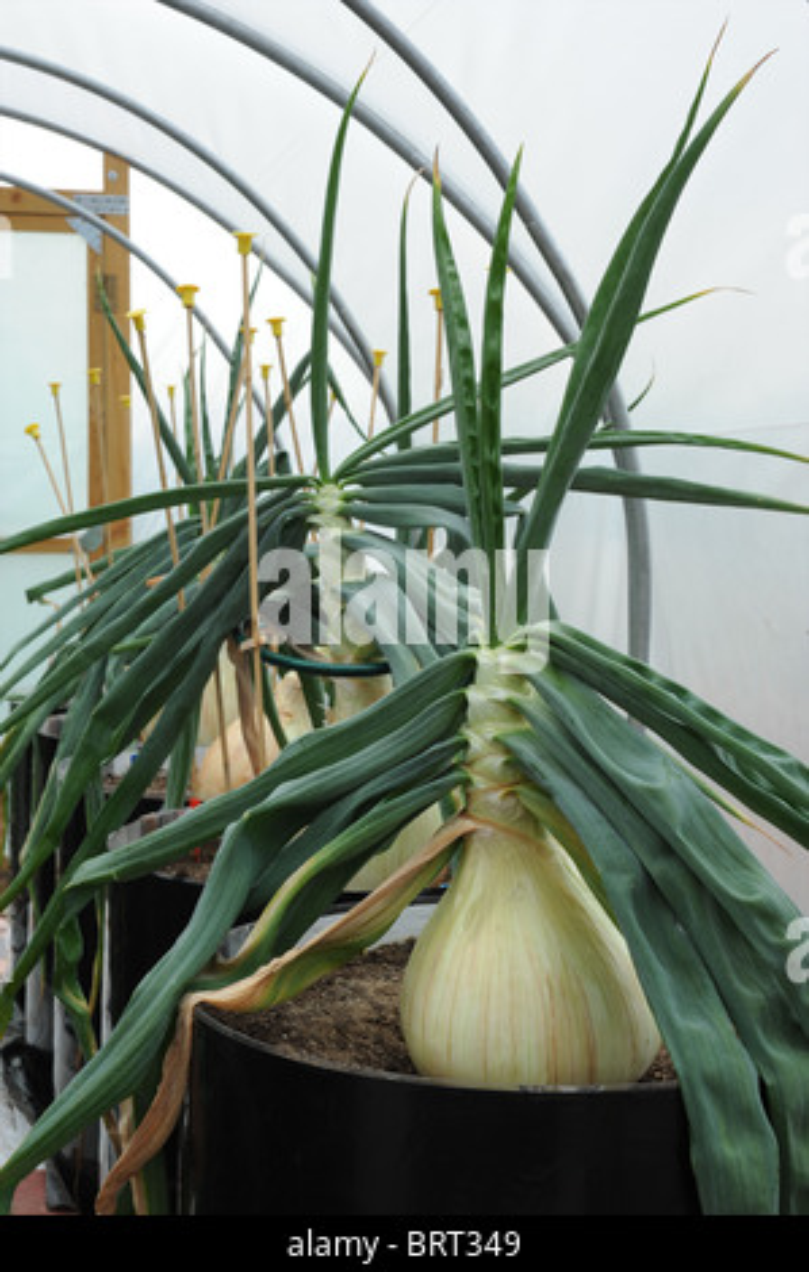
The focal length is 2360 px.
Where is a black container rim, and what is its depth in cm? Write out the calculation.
Pixel: (418, 1078)
Endpoints: (196, 1024), (677, 1094)
Size in the image = √((677 − 196)² + (1094 − 1024)²) = 486 px
Actual size ≈ 37.5 cm
Depth = focal length × actual size ÷ size in the image = 2360 × 37.5 ÷ 486 = 182.1 cm
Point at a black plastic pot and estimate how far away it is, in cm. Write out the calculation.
Pixel: (415, 1140)
Endpoints: (188, 1119), (685, 1162)
Size in the image = √((685 − 188)² + (1162 − 1119)²) = 499 px
Actual size ≈ 36.0 cm
Depth = focal length × actual size ÷ size in the image = 2360 × 36.0 ÷ 499 = 170.3 cm
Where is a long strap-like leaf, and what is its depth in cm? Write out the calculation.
Pixel: (612, 326)
Endpoints: (526, 548), (753, 71)
Size in the image = √((753 − 526)² + (548 − 71)²) = 528 px
Actual size ≈ 39.5 cm
Depth = focal length × actual size ÷ size in the image = 2360 × 39.5 ÷ 528 = 176.6 cm
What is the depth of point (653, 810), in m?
1.740
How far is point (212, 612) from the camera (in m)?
2.518
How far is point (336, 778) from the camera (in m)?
1.878
